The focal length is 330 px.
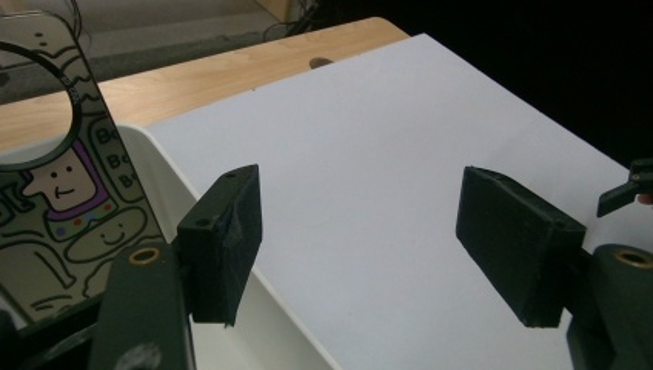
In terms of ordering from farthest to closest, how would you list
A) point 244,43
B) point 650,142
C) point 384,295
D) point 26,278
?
point 244,43 → point 650,142 → point 384,295 → point 26,278

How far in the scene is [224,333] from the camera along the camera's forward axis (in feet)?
0.74

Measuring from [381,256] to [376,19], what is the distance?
1.743ft

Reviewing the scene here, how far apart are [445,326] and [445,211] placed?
12.2 cm

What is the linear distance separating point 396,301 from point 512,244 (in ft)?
0.70

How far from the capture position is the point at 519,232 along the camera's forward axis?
7.9 cm

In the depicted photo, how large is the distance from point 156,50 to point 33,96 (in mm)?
505

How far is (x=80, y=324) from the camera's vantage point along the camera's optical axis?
0.199 feet

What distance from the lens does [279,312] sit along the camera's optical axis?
6.12 inches

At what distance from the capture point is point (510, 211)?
0.08 metres

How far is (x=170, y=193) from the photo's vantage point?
0.20 metres

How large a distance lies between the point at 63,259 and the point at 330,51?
463 mm

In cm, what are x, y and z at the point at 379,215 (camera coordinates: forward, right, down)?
(32.7, 5.4, 3.0)

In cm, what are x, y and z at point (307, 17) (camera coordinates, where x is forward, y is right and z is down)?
(155.7, -8.2, -77.9)

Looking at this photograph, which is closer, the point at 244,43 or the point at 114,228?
the point at 114,228

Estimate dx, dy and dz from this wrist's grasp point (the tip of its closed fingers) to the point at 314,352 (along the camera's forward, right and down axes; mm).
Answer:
(35, -15, 68)

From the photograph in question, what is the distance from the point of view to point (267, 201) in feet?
1.00

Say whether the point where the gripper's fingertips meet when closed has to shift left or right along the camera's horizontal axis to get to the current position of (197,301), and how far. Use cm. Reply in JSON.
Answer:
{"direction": "left", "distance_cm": 3.9}

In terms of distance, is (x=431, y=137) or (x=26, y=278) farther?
(x=431, y=137)

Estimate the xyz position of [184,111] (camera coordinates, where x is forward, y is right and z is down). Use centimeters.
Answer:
(37.2, -15.8, -8.1)

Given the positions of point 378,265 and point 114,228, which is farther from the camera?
point 378,265

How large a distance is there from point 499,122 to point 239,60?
1.273 feet

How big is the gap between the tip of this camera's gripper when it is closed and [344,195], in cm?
22.0

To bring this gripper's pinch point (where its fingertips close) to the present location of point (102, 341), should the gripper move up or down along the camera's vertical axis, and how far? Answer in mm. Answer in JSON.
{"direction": "down", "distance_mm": 16}

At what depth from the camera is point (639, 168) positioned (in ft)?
1.10

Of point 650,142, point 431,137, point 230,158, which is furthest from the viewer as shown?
point 650,142

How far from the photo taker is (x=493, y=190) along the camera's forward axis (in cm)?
8.8
